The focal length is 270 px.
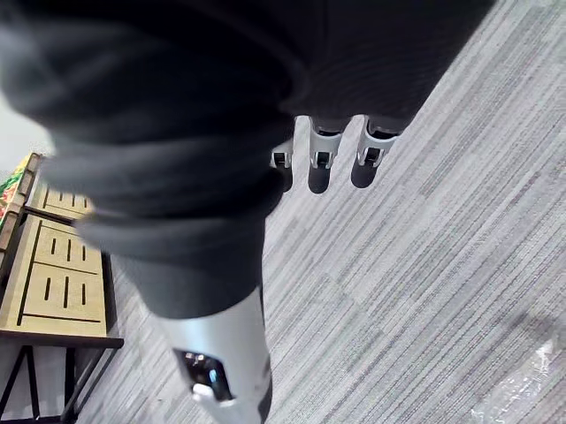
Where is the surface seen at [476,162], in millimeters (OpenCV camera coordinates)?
(449, -134, 597)

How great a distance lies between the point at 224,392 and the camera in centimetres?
7.8

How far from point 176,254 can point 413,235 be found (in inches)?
26.74

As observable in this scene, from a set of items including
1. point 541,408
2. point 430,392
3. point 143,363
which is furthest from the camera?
point 143,363

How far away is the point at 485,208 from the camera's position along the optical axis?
1.845 ft

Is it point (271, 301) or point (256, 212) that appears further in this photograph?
point (271, 301)

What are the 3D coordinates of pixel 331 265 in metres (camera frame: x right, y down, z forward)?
(0.160, 0.125, 0.772)

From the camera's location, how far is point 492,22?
0.653m

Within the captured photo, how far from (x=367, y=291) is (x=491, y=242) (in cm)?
28.2

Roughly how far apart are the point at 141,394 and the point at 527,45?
1.918 metres

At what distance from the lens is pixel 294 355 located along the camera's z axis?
774 millimetres

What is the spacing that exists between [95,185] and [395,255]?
2.273 feet

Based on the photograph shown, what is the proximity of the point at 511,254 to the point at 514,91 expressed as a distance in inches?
14.49

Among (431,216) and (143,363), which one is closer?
(431,216)

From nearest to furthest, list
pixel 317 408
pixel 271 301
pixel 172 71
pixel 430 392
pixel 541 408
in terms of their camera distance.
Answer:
1. pixel 172 71
2. pixel 541 408
3. pixel 430 392
4. pixel 317 408
5. pixel 271 301

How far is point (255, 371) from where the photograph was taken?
3.26 inches

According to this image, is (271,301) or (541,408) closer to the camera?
(541,408)

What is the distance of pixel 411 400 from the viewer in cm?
56.5

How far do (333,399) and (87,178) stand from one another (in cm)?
78.4

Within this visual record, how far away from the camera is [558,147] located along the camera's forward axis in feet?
1.679

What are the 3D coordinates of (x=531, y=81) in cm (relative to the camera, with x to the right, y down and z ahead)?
(55.3, -30.6, 56.6)

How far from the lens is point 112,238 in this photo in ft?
0.197

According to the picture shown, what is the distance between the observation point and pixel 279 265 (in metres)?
0.915
